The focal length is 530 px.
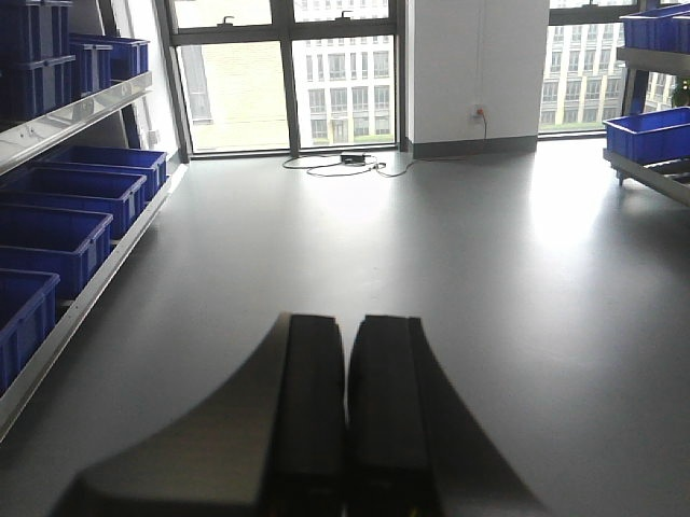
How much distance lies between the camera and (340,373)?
0.102 m

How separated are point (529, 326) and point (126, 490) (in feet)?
5.928

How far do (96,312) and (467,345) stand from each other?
4.286 feet

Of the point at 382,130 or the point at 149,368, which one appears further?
the point at 382,130

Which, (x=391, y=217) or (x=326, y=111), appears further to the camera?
(x=326, y=111)

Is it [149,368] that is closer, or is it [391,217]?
[149,368]

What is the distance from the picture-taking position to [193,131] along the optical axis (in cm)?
383.7

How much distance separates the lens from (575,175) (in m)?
3.083

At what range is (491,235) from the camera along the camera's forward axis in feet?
7.793

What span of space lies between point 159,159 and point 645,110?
3407 mm

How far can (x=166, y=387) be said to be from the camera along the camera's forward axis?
1528mm

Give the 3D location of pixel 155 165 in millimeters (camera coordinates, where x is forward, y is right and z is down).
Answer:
(2414, -809, -312)

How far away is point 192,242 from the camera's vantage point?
97.15 inches

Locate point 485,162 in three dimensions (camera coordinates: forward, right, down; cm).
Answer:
(341.3, 97.8, -46.1)

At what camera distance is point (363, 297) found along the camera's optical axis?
192.4 centimetres

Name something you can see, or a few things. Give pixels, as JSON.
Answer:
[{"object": "window", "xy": [286, 77]}]

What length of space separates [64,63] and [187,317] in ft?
3.000

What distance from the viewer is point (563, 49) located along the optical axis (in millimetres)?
3734
